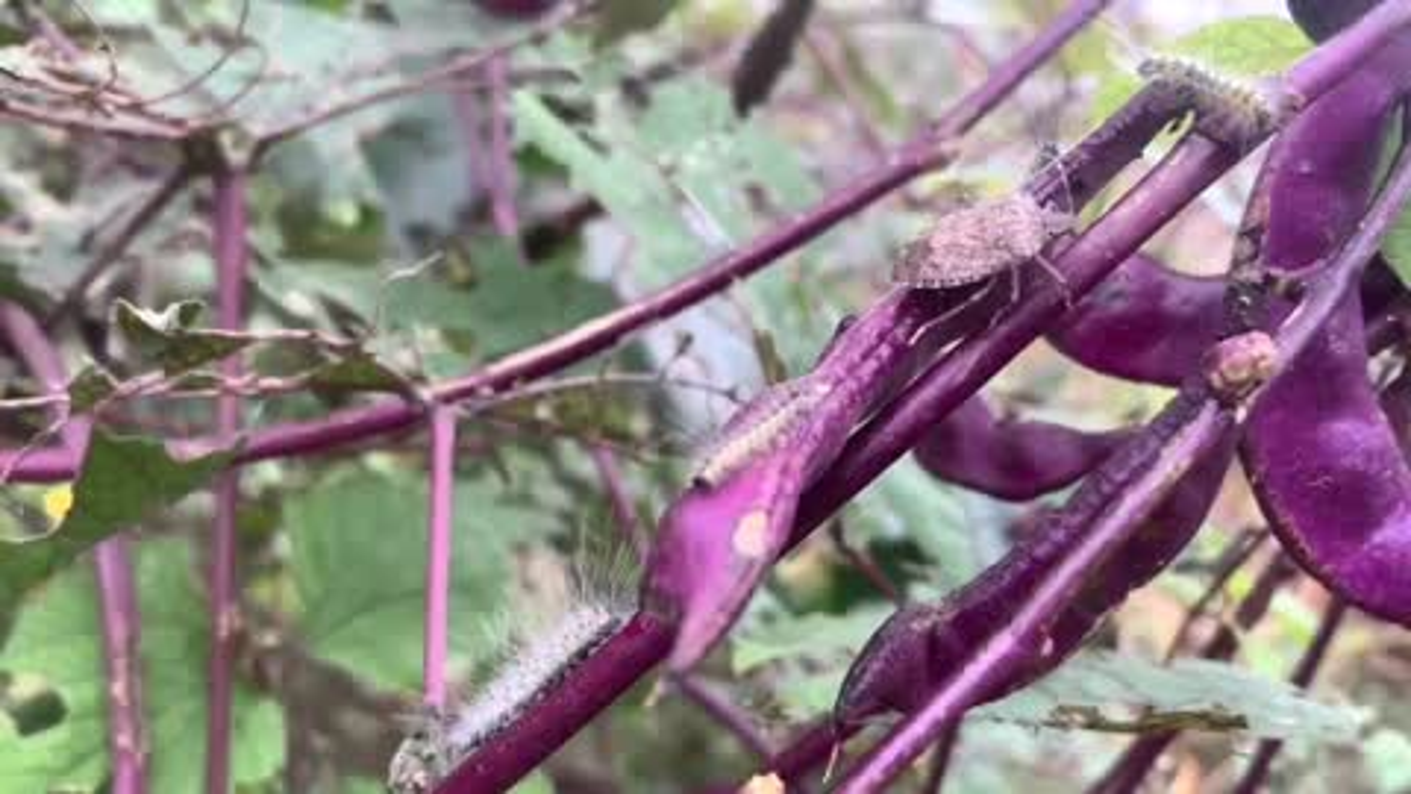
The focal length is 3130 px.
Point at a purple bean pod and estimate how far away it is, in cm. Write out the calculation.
Position in the image: (1018, 574)
Opposite edges: (836, 719), (1233, 451)
Apparent size = √((1233 − 836)² + (719 − 451)²) = 479 px
Real size ≈ 4.4 cm
Distance = focal length × real size / apparent size = 3130 × 4.4 / 479 = 28.8 cm
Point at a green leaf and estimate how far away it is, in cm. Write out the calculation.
Position in the image: (1130, 701)
Opposite edges: (777, 689), (1365, 719)
Apparent size = √((1365 − 777)² + (719 − 689)²) = 589 px
Real size ≈ 6.8 cm
Distance = focal length × real size / apparent size = 3130 × 6.8 / 589 = 36.1 cm
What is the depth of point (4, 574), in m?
0.360
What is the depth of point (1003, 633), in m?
0.281
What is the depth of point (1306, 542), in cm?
29.6
